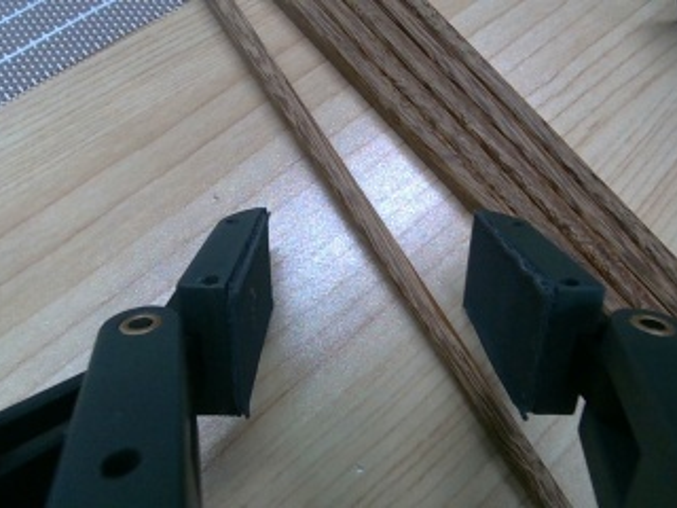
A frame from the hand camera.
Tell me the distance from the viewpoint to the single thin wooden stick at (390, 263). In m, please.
0.113 m

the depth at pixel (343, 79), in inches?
5.1 in

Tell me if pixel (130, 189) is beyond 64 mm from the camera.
Yes

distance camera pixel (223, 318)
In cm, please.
7.1 cm

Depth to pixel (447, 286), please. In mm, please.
111 mm

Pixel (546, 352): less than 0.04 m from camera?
No

